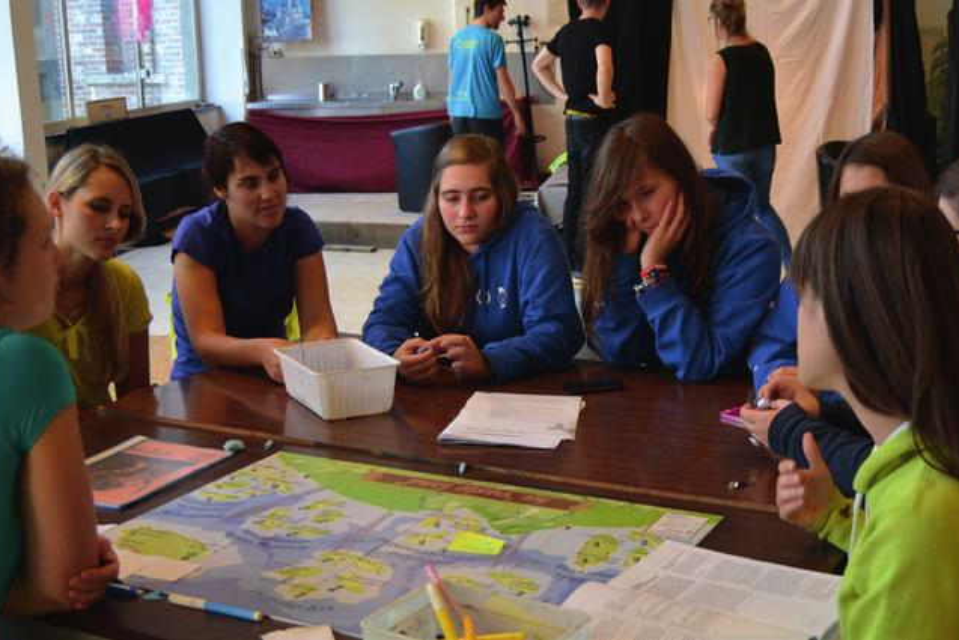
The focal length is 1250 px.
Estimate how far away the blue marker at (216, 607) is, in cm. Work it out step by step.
Edge pixels: (166, 597), (264, 618)
Physical size across the line of sight: about 11.9 cm
Size in pixels = sqrt((264 - 166)^2 + (618 - 597)^2) = 100 px
Depth = focal length * physical size / size in pixels = 1250 * 11.9 / 100 = 148.8 cm
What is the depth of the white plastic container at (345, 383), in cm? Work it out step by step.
Edge pixels: (279, 364), (399, 364)
Physical size across the line of sight: about 22.0 cm
Size in pixels = 399 - 279 = 120 px
Depth = focal length * physical size / size in pixels = 1250 * 22.0 / 120 = 229.2 cm
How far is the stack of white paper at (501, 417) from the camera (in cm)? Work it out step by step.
Edge pixels: (450, 421), (578, 427)
Physical size across the line of sight: about 22.6 cm
Size in pixels = sqrt((578 - 450)^2 + (427 - 421)^2) = 128 px
Depth = focal length * physical size / size in pixels = 1250 * 22.6 / 128 = 220.7 cm
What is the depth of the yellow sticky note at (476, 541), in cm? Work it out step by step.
Edge pixels: (450, 540), (505, 546)
Physical size across the line of sight: about 7.3 cm
Size in pixels = sqrt((505 - 450)^2 + (546 - 540)^2) = 55 px
Depth = focal length * physical size / size in pixels = 1250 * 7.3 / 55 = 165.9 cm
